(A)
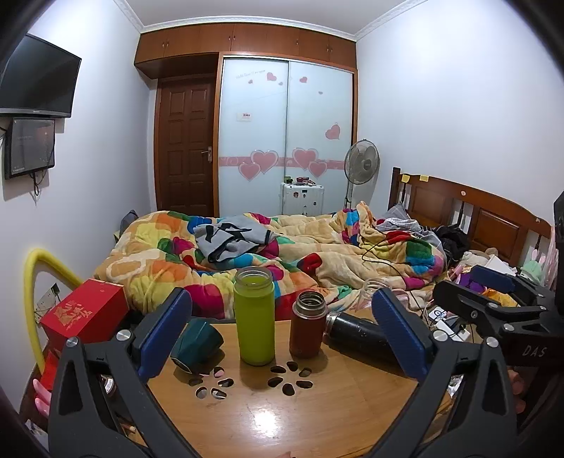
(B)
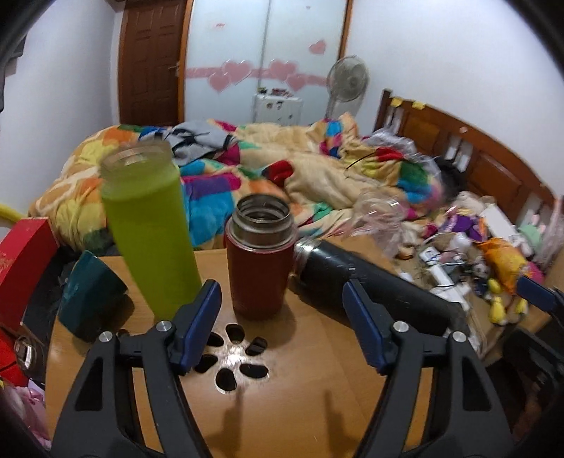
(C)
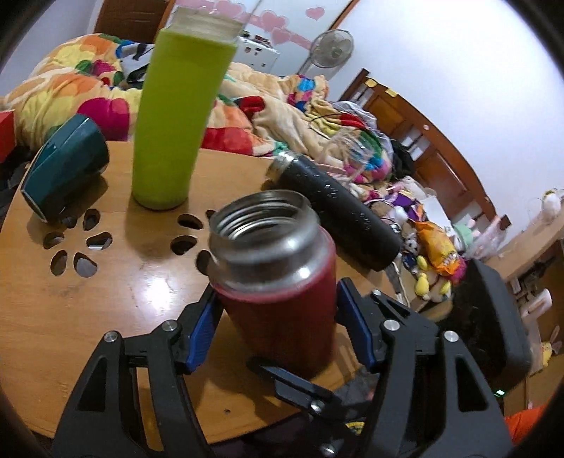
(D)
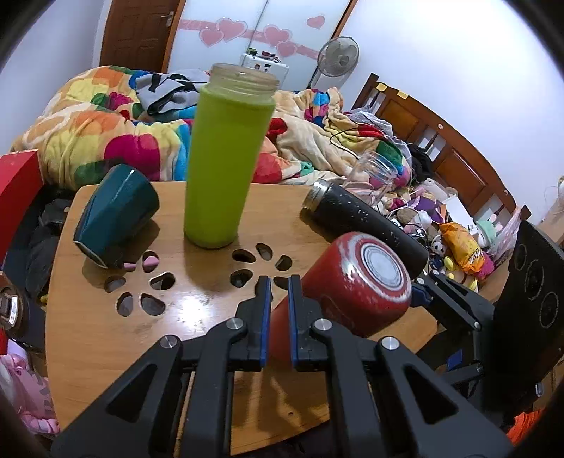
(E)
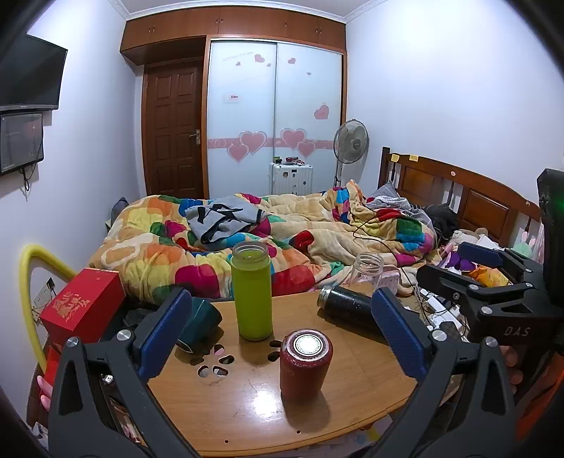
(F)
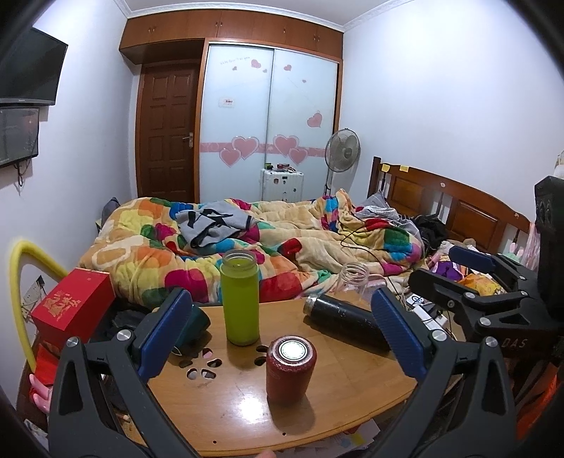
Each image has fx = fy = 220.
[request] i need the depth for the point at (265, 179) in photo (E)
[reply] 228.0 cm
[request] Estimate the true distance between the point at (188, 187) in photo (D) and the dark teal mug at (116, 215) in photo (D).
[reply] 7.4 cm
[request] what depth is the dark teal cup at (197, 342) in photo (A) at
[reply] 30.3 cm
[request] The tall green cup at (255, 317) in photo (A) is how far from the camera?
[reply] 29.8 cm
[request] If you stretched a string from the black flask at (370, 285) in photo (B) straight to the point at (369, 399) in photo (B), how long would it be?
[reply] 12.5 cm
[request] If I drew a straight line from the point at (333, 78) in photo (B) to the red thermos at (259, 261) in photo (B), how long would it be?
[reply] 170.7 cm
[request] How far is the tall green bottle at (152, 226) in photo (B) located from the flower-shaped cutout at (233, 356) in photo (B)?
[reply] 14.9 cm
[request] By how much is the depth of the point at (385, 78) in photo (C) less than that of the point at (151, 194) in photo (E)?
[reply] 133.8 cm
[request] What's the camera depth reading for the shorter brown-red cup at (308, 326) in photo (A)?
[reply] 32.5 cm
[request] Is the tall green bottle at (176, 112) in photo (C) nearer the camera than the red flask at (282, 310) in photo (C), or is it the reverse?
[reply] the red flask
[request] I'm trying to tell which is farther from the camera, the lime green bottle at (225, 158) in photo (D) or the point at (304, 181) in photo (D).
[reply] the point at (304, 181) in photo (D)
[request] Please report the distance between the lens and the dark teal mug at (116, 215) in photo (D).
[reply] 15.1 cm
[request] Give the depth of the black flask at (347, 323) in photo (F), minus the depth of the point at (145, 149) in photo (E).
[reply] -187.6 cm
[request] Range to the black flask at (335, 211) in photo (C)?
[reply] 26.2 cm
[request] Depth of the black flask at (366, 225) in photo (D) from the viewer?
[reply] 28.2 cm
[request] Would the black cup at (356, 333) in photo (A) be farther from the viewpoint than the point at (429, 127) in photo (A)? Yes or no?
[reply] no
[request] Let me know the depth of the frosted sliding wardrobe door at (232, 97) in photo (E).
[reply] 186.1 cm
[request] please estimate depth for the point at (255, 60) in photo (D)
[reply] 126.3 cm
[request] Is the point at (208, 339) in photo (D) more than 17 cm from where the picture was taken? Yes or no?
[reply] no
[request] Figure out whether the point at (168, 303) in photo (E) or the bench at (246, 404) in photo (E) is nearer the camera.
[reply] the point at (168, 303) in photo (E)
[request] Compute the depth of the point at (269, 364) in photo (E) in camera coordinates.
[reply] 31.2 cm
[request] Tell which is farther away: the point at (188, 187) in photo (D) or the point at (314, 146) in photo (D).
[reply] the point at (314, 146) in photo (D)
